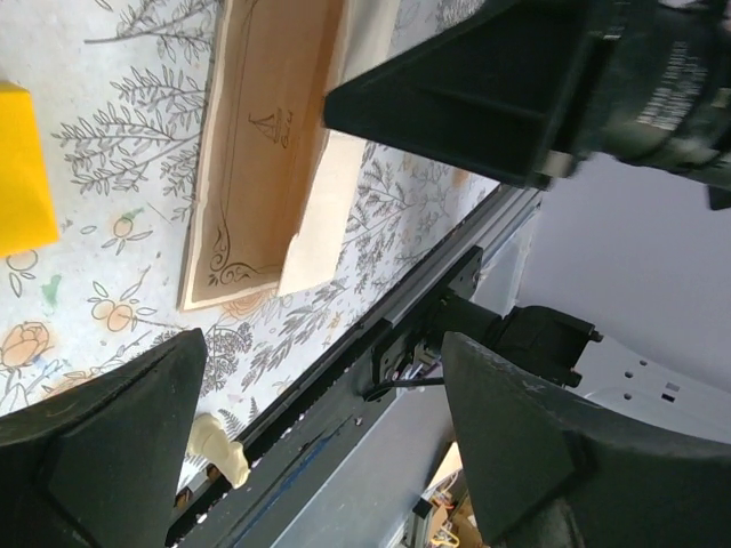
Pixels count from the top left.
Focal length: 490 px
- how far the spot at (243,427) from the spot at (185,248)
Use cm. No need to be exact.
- 15 centimeters
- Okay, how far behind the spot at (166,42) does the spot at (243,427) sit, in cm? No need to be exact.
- 14 centimeters
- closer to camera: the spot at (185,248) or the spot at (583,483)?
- the spot at (583,483)
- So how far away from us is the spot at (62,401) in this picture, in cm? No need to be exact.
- 8 centimeters
